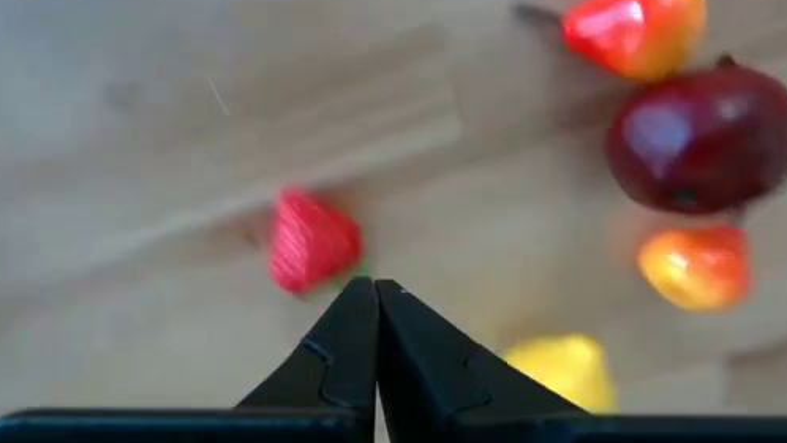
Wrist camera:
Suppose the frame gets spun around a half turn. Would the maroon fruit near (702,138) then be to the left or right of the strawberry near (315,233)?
left
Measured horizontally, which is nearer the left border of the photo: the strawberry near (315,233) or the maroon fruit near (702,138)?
the strawberry
